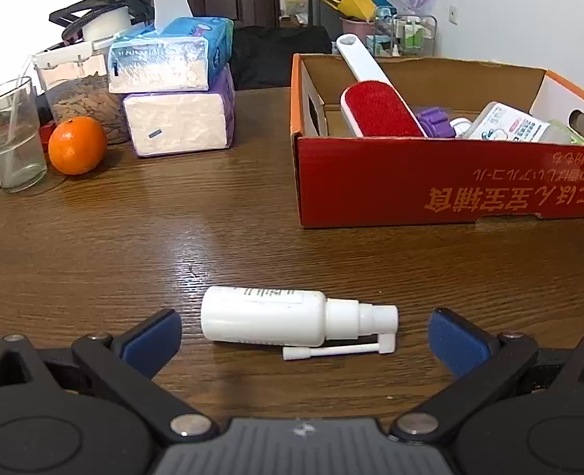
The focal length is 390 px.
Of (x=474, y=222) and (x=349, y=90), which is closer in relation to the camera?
(x=474, y=222)

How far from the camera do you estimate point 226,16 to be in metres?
3.934

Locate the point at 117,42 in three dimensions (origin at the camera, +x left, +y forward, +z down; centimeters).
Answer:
(16.4, 30.0, -17.7)

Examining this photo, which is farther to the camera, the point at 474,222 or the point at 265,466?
the point at 474,222

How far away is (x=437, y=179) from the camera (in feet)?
0.780

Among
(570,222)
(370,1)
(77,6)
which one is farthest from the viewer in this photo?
(370,1)

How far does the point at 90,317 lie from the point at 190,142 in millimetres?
208

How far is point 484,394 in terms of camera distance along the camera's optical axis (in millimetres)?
68

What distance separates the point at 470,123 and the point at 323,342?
9.33 inches

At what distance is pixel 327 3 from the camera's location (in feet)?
7.667

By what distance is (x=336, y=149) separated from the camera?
8.87 inches

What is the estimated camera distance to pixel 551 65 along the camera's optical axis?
930 millimetres

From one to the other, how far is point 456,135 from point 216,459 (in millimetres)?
323

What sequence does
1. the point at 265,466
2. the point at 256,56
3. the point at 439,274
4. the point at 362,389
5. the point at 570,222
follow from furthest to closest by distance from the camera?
1. the point at 256,56
2. the point at 570,222
3. the point at 439,274
4. the point at 362,389
5. the point at 265,466

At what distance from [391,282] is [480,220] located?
9.8 centimetres

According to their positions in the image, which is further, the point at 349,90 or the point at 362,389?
the point at 349,90

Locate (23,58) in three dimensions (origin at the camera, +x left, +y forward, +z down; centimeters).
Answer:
(192.6, 205.1, -122.5)

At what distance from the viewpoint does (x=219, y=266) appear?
0.806 feet

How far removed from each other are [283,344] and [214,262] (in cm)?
8.5

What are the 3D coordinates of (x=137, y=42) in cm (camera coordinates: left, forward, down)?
(14.2, 30.0, -17.4)

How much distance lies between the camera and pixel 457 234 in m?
0.258

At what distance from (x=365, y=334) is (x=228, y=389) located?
0.073m

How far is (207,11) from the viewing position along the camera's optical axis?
3880 millimetres
